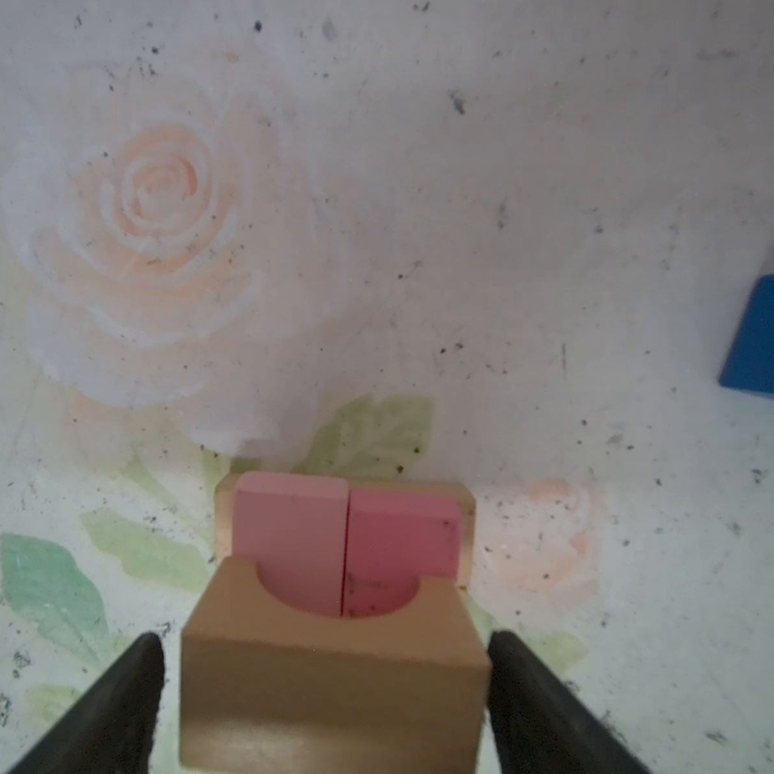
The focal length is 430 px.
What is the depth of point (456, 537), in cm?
10.7
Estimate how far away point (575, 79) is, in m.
0.116
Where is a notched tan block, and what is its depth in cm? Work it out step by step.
Pixel: (309, 694)
Endpoints: (181, 662), (488, 674)
Span in the image = √((488 - 181)² + (674 - 662)²) = 307 px
Physical span ≈ 5.8 cm
Distance from the camera = focal length × physical span / span in the image = 430 × 5.8 / 307 = 8.1 cm
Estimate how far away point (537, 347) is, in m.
0.128
